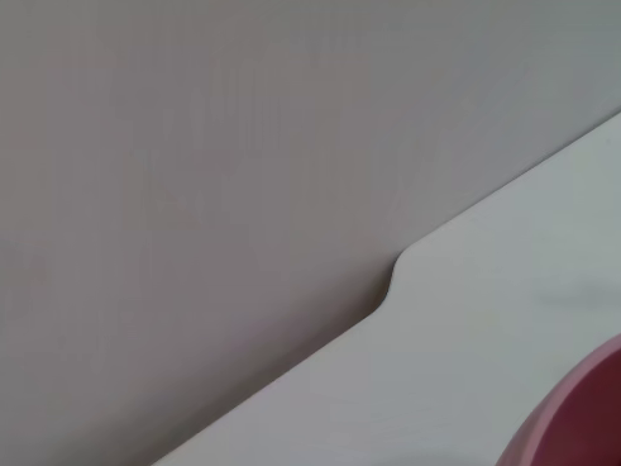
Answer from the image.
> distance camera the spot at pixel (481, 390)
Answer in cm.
about 40.1 centimetres
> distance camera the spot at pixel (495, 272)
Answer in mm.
about 468 millimetres
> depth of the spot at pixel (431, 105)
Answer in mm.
about 412 millimetres
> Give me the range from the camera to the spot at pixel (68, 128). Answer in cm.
about 25.2 centimetres
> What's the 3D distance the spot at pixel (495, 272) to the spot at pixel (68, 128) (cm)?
about 29.4 centimetres
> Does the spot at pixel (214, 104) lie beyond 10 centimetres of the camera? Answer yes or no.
yes
